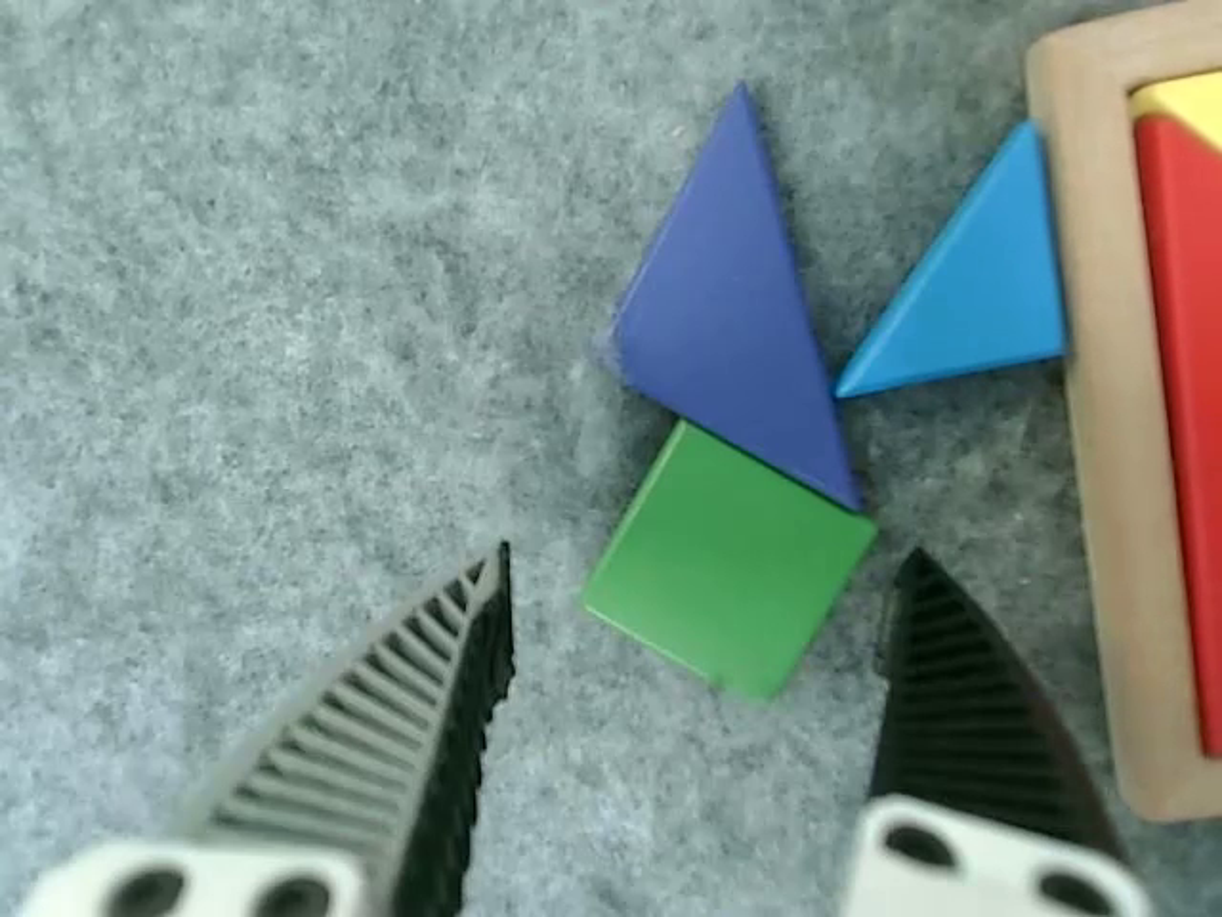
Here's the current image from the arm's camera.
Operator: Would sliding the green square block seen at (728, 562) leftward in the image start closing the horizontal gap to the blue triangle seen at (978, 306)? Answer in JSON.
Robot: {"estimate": "no"}
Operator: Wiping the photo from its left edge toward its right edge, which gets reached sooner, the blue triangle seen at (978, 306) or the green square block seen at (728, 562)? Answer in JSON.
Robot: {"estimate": "the green square block"}
